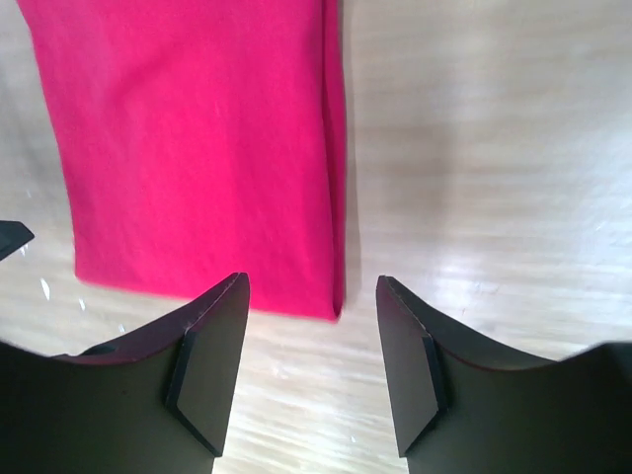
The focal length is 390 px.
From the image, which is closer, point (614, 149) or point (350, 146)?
point (614, 149)

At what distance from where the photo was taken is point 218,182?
0.739ft

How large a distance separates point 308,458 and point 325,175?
0.211 m

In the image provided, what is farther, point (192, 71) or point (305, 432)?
point (305, 432)

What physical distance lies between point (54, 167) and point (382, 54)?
10.24 inches

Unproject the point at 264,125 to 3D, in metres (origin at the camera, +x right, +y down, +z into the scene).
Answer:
(-0.028, -0.059, 0.206)

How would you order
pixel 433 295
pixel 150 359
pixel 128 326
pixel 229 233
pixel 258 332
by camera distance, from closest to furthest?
pixel 150 359
pixel 433 295
pixel 229 233
pixel 258 332
pixel 128 326

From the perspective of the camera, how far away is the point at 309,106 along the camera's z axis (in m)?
0.192

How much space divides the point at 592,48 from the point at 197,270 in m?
0.229

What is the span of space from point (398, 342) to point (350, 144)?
0.118 metres

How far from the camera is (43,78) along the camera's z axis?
0.257 m

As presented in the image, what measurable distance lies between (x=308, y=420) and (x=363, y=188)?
0.558 feet

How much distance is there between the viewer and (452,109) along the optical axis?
0.173m

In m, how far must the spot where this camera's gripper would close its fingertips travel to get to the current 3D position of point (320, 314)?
0.075

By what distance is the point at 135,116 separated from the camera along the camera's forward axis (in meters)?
0.235

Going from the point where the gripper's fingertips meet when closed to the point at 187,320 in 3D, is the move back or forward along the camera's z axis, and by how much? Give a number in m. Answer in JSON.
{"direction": "back", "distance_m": 0.056}

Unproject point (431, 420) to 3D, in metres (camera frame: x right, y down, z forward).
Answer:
(0.023, 0.037, 0.077)

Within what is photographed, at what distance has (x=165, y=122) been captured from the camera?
0.228 meters

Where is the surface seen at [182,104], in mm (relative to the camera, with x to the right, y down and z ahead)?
(-77, -75, 219)

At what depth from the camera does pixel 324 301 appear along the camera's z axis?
216mm

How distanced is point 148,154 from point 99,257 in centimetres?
9.3

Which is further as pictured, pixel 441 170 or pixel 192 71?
pixel 192 71

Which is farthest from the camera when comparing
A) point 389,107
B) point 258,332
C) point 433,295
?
point 258,332

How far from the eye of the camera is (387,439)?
24.6 cm

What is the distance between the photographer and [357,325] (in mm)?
229

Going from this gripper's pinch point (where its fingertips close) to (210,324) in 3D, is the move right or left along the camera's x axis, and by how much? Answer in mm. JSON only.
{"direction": "left", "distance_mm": 24}

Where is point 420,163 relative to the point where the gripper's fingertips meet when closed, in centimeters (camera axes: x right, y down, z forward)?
(5.2, -5.3, 3.7)
